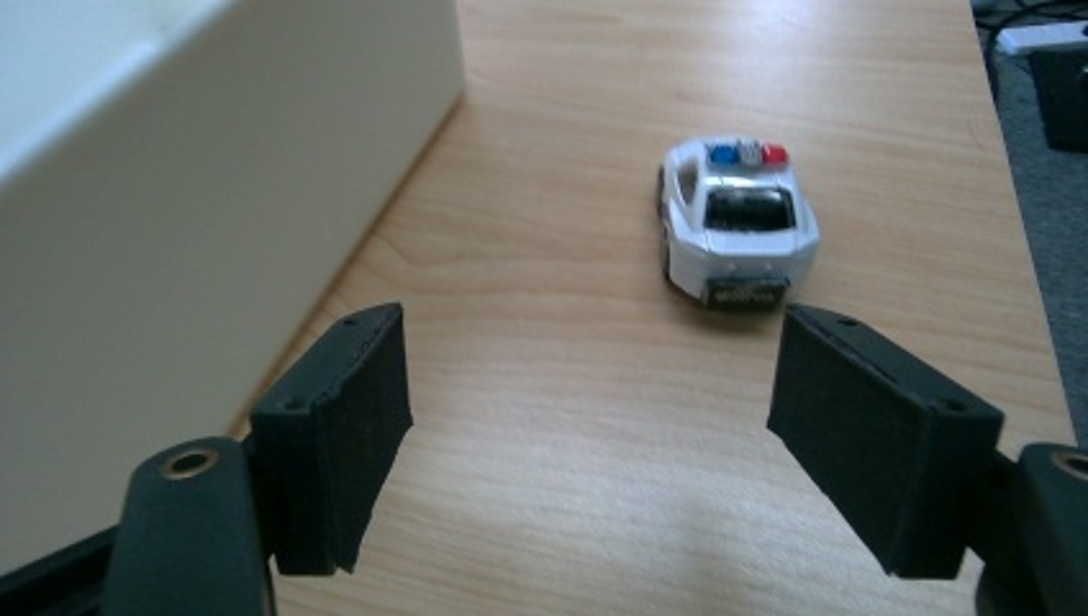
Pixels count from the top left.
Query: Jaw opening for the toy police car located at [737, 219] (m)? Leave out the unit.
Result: 0.040
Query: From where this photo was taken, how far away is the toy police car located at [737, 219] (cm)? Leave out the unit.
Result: 15.0
